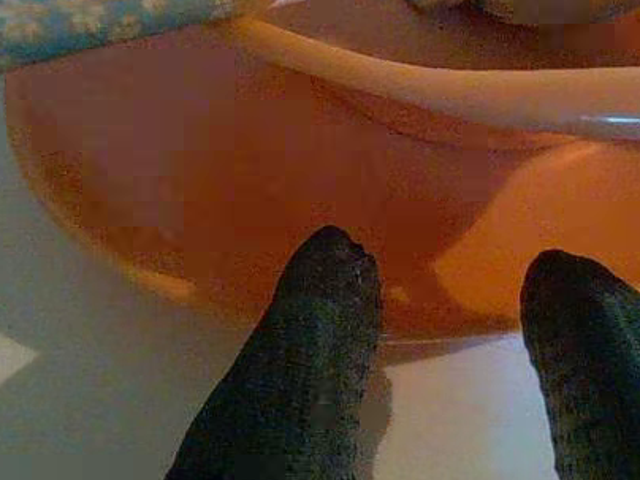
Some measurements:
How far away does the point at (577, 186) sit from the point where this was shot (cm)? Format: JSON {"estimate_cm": 13.8}
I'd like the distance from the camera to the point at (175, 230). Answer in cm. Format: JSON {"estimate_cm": 12.3}
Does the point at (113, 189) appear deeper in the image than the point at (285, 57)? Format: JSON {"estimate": true}
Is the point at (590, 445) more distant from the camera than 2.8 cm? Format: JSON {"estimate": true}
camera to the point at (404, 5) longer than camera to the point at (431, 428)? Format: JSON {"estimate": true}
